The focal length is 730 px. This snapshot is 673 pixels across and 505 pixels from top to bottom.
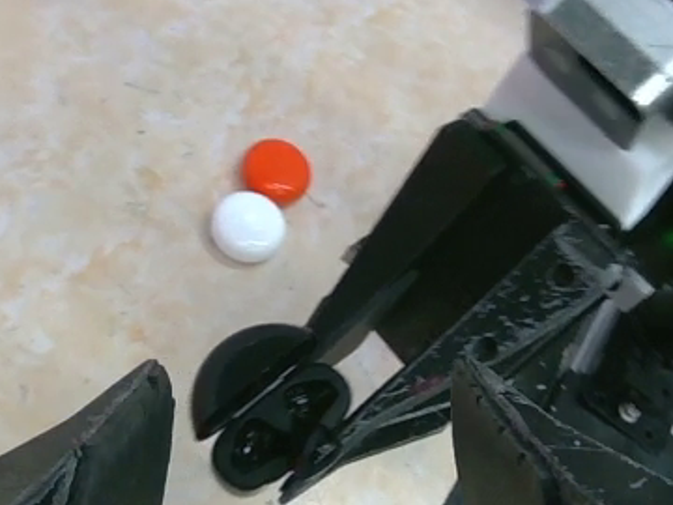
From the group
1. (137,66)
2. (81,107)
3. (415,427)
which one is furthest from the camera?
(137,66)

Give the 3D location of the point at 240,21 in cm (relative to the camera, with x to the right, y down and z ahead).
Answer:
(-7.7, -18.3, 58.5)

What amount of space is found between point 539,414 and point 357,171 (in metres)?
0.442

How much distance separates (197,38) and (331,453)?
16.50 inches

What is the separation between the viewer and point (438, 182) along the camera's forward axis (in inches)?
8.83

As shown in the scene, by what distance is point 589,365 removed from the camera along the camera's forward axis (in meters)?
0.521

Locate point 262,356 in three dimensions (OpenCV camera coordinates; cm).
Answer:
(-2.2, 3.0, 21.1)

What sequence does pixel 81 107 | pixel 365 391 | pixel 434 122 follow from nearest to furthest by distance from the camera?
pixel 365 391, pixel 81 107, pixel 434 122

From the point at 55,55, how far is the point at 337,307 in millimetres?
373

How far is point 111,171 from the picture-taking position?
0.477 m

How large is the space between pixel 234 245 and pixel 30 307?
127 millimetres

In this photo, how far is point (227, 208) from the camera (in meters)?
0.469

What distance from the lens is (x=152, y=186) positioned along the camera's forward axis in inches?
18.98

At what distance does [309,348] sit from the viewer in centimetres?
22.2

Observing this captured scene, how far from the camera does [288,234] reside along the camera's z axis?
499 mm

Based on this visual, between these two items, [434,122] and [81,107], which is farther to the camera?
[434,122]

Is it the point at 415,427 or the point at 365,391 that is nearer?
the point at 415,427

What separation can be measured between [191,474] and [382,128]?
0.308 metres

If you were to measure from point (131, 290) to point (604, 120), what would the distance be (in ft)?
1.024

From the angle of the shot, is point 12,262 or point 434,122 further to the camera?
point 434,122

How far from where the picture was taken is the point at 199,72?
0.544m

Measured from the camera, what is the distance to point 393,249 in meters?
0.231

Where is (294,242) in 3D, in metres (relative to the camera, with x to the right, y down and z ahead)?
(-0.029, -0.007, 0.498)
